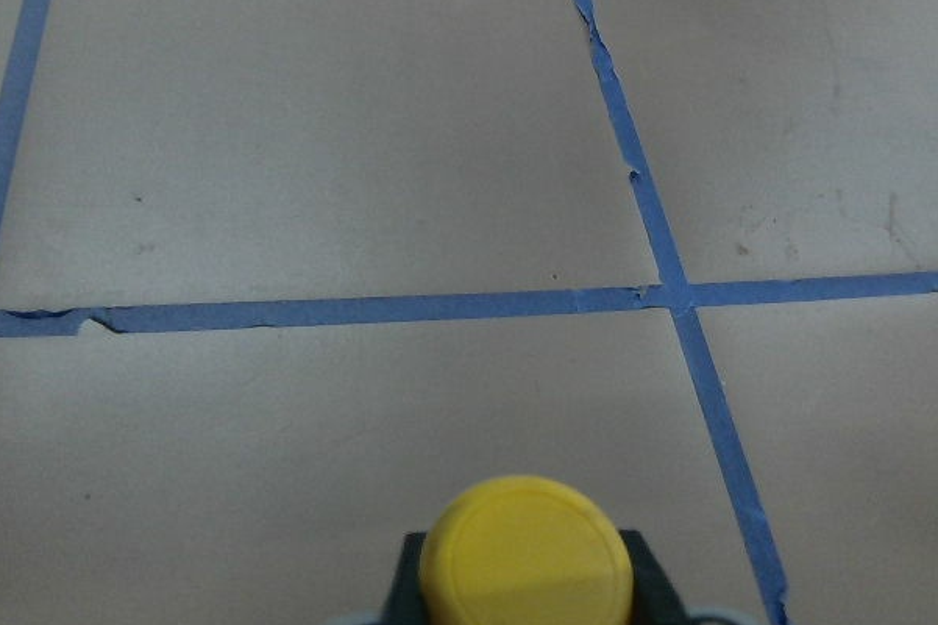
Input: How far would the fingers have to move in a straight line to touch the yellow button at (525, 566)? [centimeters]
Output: 2.0cm.
